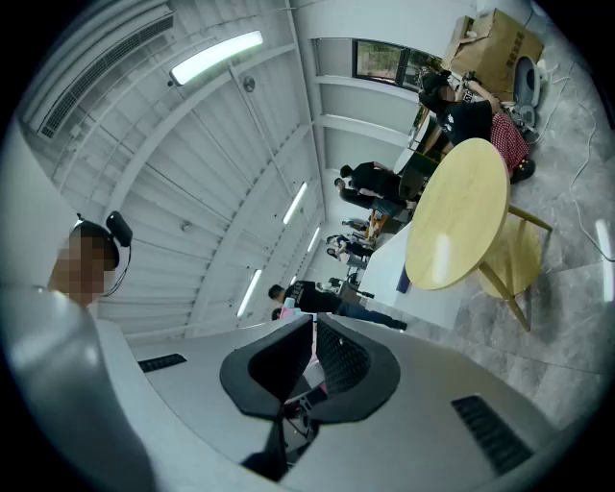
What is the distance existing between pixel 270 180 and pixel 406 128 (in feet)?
8.728

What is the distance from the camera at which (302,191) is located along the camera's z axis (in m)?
3.086

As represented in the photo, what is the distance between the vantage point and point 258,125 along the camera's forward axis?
146.8 centimetres

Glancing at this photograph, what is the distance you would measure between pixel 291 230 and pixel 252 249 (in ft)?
4.225

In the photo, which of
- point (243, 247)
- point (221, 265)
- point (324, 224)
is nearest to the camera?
point (221, 265)

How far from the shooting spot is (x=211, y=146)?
1.266m

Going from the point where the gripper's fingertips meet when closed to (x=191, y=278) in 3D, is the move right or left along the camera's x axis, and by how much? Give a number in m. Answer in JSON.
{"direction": "left", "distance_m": 1.699}

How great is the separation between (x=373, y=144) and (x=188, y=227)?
3620 millimetres

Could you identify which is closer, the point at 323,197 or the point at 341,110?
the point at 341,110

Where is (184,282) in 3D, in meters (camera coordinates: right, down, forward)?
(-1.754, 0.541, 1.573)

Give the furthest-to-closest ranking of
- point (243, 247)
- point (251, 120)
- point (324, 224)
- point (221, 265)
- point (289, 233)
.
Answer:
point (324, 224), point (289, 233), point (243, 247), point (221, 265), point (251, 120)

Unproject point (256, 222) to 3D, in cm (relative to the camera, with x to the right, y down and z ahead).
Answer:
(-106.2, -40.4, 264.0)

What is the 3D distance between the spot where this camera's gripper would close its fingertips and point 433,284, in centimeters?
43.1

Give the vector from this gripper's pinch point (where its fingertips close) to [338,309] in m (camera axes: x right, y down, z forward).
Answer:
(0.270, 0.598, 1.229)

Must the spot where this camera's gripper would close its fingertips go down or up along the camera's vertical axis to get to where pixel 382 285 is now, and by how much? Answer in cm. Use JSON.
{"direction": "down", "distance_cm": 31.5}

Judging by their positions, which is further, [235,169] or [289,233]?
[289,233]

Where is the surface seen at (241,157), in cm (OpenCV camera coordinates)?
(-97.6, -120.4, 172.5)

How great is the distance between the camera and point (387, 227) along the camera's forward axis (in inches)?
70.42

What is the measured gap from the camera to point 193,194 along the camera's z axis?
1.337 metres

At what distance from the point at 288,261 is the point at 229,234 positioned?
2.219 meters

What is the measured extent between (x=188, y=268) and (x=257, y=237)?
4.701 ft

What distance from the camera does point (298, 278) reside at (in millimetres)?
3995

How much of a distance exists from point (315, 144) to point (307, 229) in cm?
227.4

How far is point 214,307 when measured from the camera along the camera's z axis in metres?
2.301

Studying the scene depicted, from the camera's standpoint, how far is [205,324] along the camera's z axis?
82.05 inches

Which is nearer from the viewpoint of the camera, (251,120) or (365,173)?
(251,120)

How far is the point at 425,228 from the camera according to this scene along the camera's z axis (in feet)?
1.660
